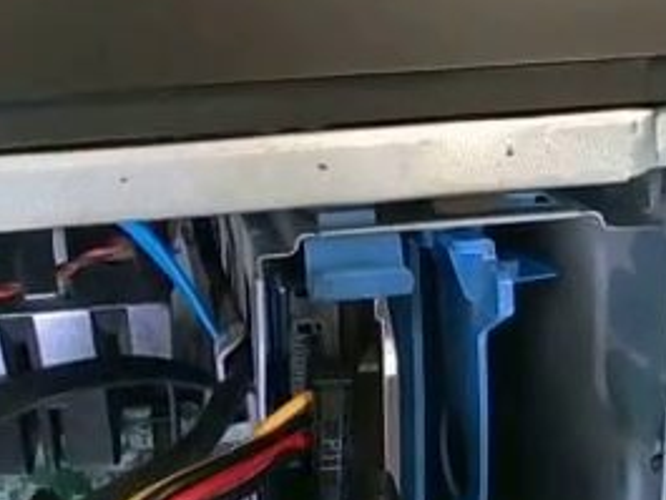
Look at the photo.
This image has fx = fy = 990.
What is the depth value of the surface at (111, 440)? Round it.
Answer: Roughly 23 cm
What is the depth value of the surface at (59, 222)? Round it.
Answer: Roughly 14 cm
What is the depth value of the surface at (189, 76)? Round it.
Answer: Roughly 13 cm
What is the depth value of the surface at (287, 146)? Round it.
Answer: Roughly 14 cm
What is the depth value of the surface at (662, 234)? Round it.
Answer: Roughly 17 cm
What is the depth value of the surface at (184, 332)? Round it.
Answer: Roughly 22 cm
